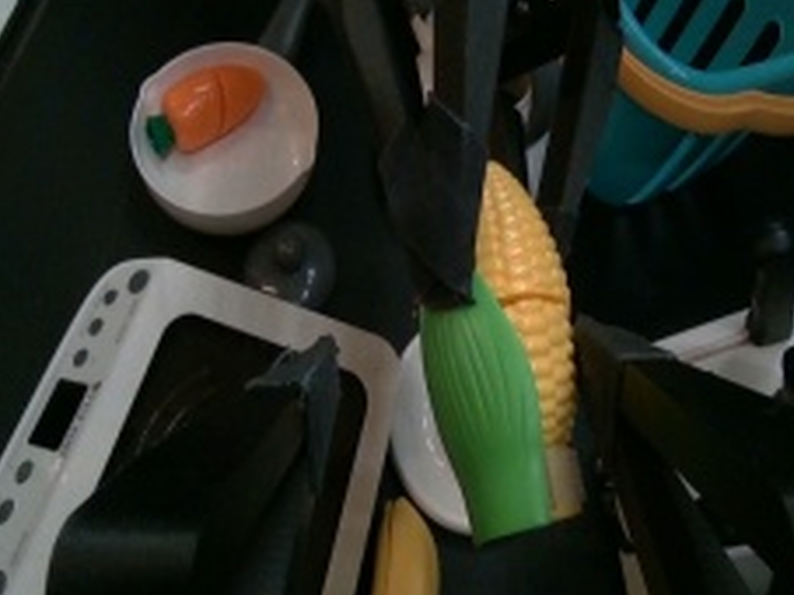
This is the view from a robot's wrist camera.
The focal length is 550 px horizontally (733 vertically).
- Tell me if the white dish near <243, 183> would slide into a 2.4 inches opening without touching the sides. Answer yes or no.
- no
